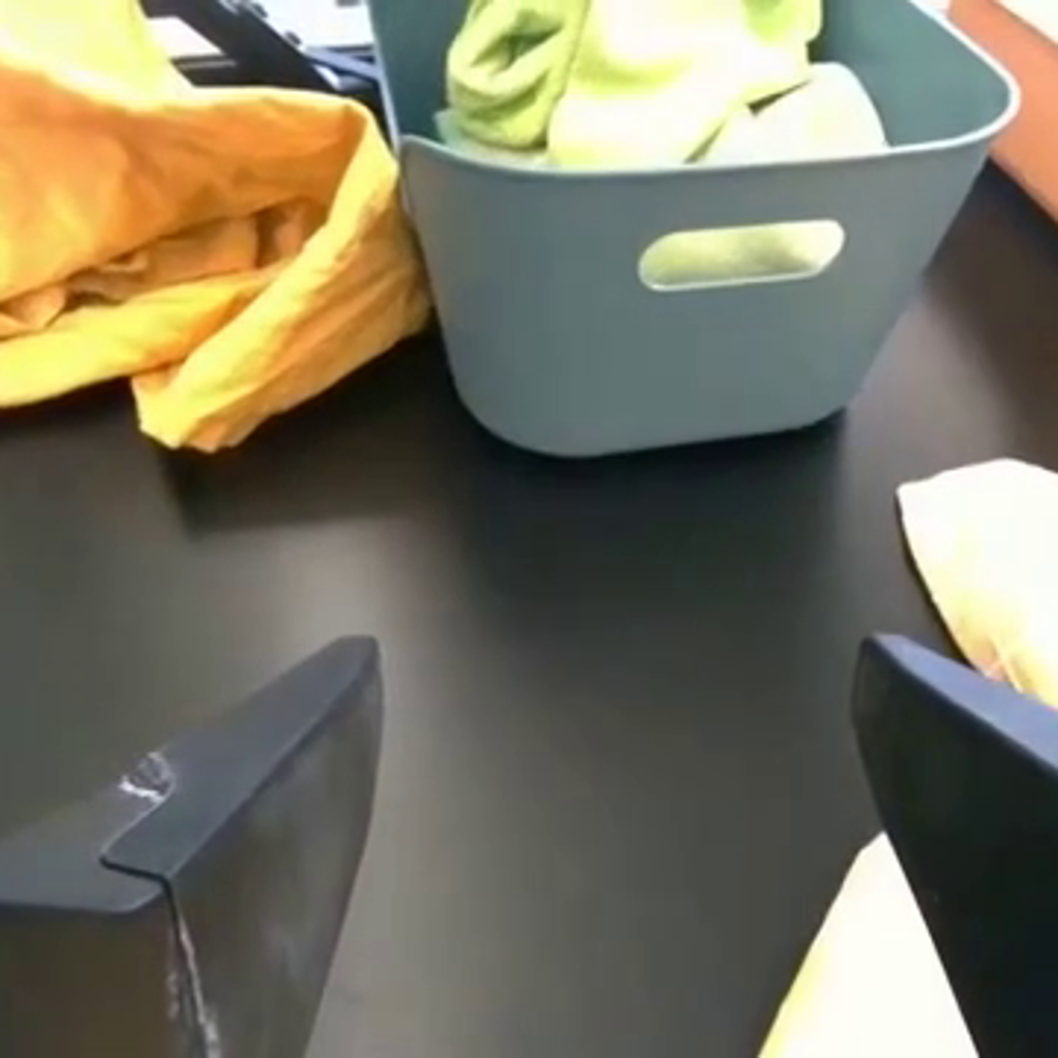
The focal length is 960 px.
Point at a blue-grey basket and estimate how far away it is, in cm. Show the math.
Pixel: (603, 365)
Edges: (418, 227), (944, 227)
Span in the image = 944 - 418 = 526 px
True span ≈ 15.8 cm
Distance = focal length · true span / span in the image = 960 · 15.8 / 526 = 28.8 cm
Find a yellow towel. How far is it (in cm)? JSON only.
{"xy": [154, 236], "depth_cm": 36.9}
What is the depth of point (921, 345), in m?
0.40
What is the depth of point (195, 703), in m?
0.27
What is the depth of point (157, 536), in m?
0.32
